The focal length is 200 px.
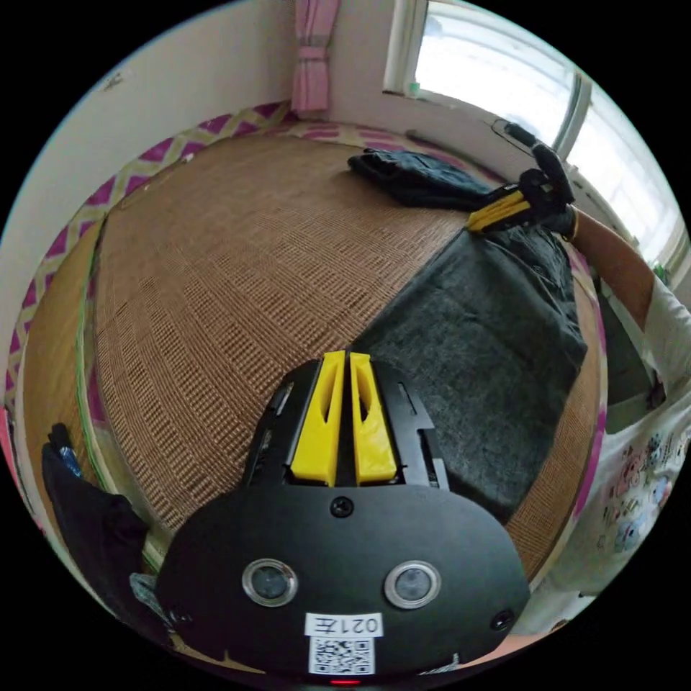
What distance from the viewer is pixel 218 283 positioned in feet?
0.754

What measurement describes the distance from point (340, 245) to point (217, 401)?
25.1cm

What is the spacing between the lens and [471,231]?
298 millimetres

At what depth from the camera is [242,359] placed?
19.3cm

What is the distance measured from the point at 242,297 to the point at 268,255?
77 millimetres

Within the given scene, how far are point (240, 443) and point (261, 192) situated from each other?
467 mm

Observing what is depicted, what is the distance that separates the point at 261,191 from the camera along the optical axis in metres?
0.336

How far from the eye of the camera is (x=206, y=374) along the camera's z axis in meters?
0.184

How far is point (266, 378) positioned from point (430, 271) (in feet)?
0.778

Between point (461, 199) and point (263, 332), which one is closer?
point (263, 332)

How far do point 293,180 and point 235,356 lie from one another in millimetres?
433

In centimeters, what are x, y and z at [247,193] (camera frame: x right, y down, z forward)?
(-22.9, -34.8, 33.3)

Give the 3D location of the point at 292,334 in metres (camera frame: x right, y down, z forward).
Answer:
(-0.061, -0.018, 0.208)

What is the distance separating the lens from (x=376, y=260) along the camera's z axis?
10.16 inches

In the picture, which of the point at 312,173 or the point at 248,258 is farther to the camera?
the point at 312,173

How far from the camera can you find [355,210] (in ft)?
1.014

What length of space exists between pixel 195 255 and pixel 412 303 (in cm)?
34.0

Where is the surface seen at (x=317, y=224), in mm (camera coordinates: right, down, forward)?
(-53, -201, 286)

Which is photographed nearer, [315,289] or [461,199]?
[315,289]

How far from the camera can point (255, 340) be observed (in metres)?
0.202

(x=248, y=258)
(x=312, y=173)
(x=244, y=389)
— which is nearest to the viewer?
(x=244, y=389)

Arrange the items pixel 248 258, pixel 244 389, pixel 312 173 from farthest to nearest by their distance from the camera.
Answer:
pixel 312 173 → pixel 248 258 → pixel 244 389

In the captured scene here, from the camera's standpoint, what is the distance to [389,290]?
0.779 ft
